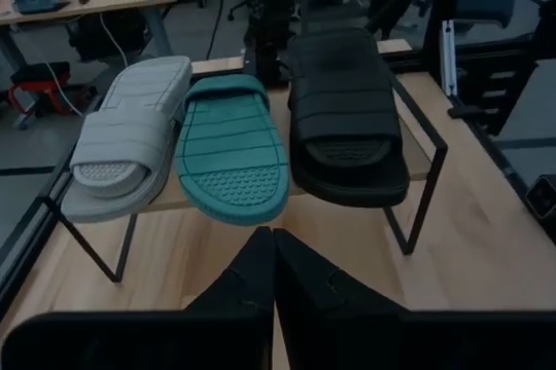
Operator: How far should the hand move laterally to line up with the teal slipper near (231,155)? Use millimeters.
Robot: 21 left
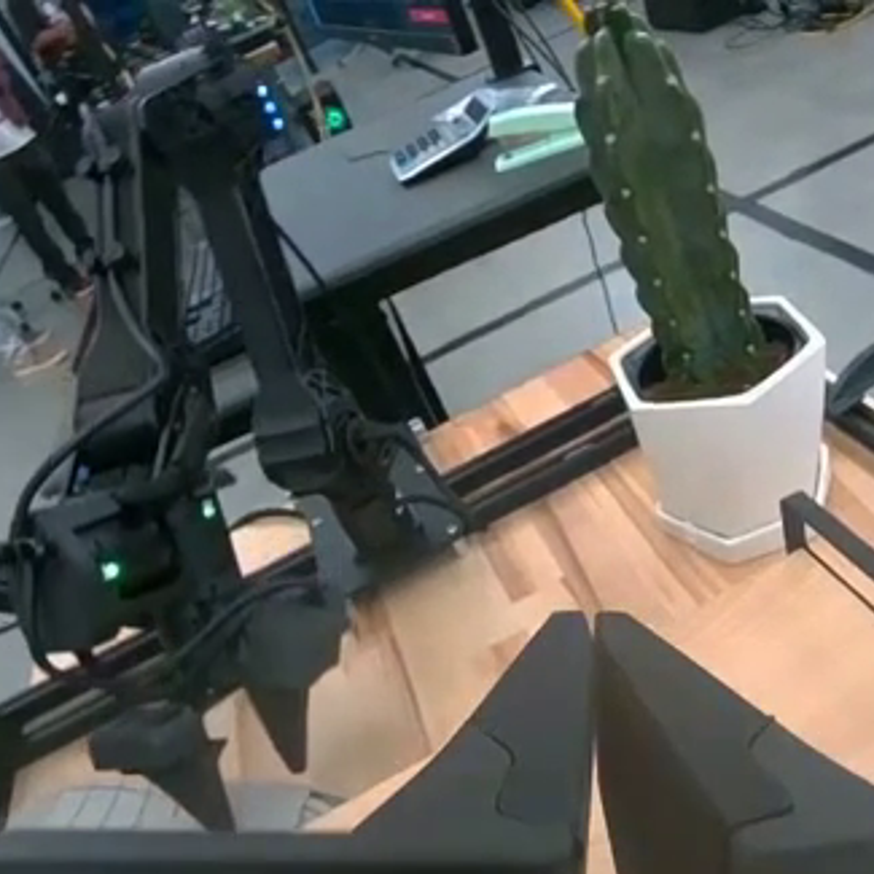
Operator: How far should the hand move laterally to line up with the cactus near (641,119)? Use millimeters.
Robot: 54 right
